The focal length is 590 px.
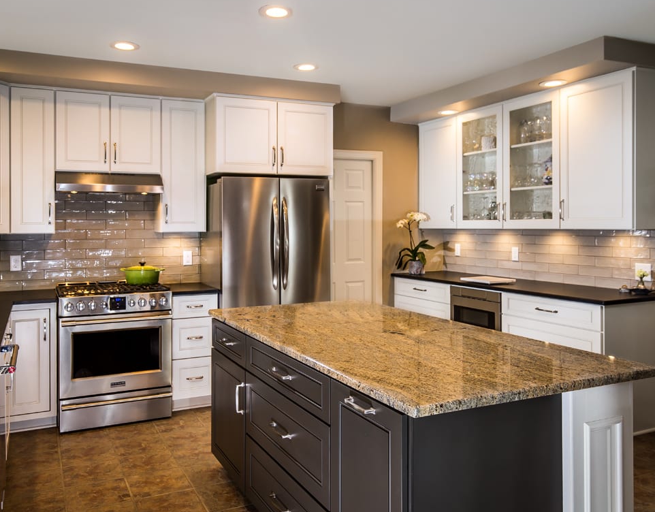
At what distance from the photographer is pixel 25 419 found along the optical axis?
4038 mm

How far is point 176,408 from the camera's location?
4.52 meters

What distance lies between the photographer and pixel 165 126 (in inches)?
181

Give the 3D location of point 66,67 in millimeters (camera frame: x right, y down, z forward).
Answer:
(-1780, -1284, 4018)

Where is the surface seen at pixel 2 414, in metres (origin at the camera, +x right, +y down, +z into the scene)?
(-1.41, 0.69, 2.56)

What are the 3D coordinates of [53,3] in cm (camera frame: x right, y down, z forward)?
(-142, -130, 305)

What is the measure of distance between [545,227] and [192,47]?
2812 millimetres

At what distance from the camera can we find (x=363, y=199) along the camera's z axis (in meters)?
5.68

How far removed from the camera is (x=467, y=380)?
1.83 metres

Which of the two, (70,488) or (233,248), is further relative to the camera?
(233,248)

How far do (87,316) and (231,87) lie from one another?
6.48ft

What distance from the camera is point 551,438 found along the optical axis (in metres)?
1.92

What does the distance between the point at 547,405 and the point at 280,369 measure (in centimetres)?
106

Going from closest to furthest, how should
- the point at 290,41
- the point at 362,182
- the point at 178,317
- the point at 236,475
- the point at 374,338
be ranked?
the point at 374,338, the point at 236,475, the point at 290,41, the point at 178,317, the point at 362,182

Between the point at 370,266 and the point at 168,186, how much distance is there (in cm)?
207

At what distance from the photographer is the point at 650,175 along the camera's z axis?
3.83 meters

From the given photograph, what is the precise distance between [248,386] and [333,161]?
2.86 meters

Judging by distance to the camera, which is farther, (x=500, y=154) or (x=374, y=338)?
(x=500, y=154)

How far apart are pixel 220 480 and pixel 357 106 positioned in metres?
3.59

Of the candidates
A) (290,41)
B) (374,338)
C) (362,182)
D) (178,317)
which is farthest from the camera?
(362,182)

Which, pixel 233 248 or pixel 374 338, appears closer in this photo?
pixel 374 338

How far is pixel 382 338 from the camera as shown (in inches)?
101

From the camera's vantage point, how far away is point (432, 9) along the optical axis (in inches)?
125
